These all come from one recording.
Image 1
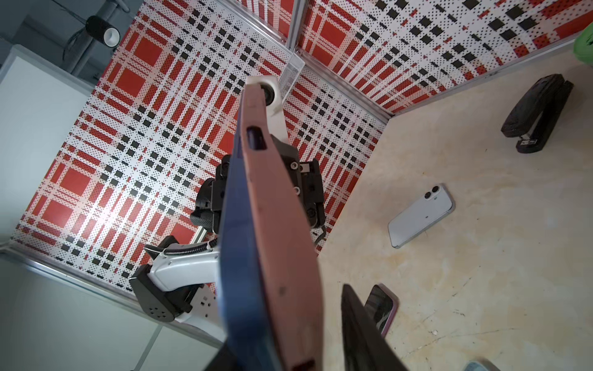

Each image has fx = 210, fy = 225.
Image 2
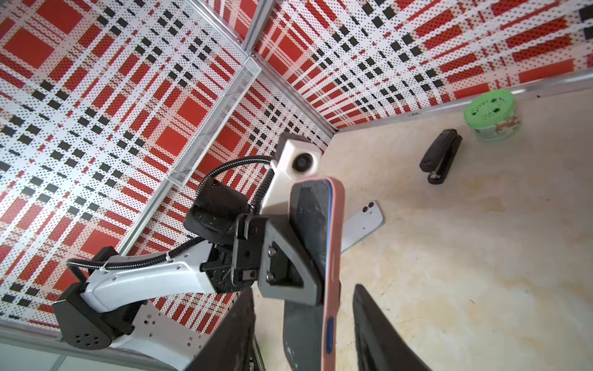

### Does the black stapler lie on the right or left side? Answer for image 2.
right

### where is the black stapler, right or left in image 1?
right

